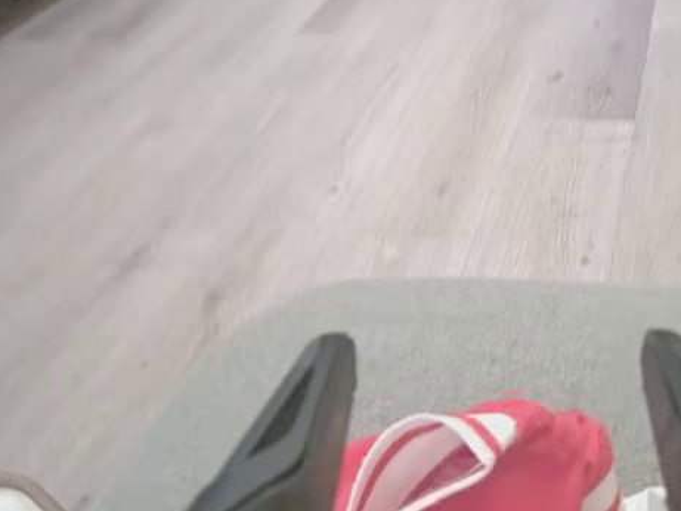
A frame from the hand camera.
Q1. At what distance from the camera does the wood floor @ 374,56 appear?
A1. 144.3 centimetres

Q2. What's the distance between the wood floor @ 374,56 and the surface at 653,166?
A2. 64.6 centimetres

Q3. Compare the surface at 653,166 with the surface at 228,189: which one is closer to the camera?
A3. the surface at 653,166

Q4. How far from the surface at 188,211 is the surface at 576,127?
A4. 61.3 centimetres

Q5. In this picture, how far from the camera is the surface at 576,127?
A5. 110.0 centimetres

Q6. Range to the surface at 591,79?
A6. 120.0 centimetres

